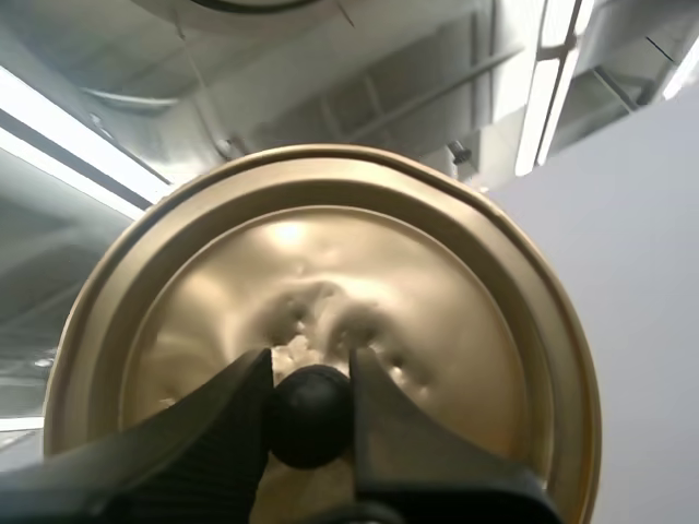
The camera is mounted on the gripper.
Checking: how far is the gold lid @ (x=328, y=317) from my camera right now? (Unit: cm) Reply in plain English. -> The scene depth at the gold lid @ (x=328, y=317) is 13.9 centimetres.
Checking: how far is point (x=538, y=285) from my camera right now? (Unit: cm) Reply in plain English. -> The scene depth at point (x=538, y=285) is 13.5 centimetres.
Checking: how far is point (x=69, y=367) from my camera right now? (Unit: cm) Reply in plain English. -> The scene depth at point (x=69, y=367) is 13.2 centimetres.
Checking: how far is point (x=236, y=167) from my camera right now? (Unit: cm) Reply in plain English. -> The scene depth at point (x=236, y=167) is 14.6 centimetres.
